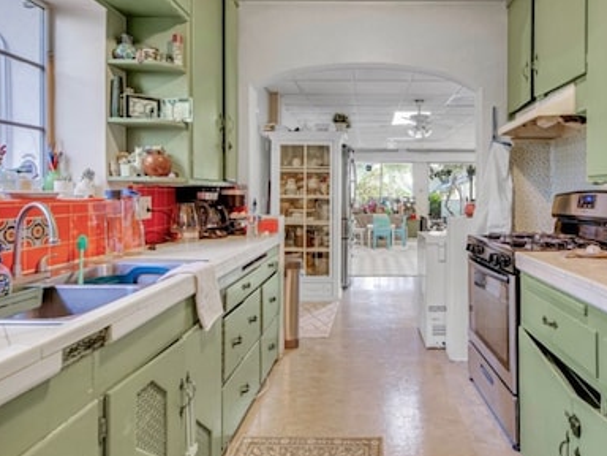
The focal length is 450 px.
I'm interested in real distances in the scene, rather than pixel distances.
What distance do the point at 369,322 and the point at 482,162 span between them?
1960 mm

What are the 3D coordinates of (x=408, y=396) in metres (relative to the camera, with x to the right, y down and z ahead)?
(0.66, 1.03, 2.72)

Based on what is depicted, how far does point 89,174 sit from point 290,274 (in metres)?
1.83

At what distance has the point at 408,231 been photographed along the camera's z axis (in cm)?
1173

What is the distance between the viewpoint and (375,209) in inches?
453

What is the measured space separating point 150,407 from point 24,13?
73.5 inches

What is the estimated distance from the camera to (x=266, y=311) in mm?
2901

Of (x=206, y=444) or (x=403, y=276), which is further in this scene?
(x=403, y=276)

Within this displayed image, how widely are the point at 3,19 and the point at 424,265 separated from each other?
2.99m

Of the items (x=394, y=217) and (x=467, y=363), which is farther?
(x=394, y=217)

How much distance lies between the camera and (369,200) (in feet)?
40.5

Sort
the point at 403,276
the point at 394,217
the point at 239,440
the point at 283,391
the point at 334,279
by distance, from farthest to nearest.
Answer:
1. the point at 394,217
2. the point at 403,276
3. the point at 334,279
4. the point at 283,391
5. the point at 239,440

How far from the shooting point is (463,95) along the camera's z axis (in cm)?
536

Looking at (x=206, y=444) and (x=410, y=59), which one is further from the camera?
(x=410, y=59)

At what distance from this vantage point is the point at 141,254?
7.60 feet

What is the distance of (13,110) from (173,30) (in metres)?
0.87

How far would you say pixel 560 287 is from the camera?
151 cm

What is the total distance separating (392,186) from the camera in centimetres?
1225

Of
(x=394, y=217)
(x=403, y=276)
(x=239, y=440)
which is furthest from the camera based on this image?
(x=394, y=217)

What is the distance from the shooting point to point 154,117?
2467 mm

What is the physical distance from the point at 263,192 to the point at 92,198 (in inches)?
124

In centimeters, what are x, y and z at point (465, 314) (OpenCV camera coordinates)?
(121, 63, 320)

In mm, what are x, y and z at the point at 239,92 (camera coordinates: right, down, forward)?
(-461, -1025, 3420)
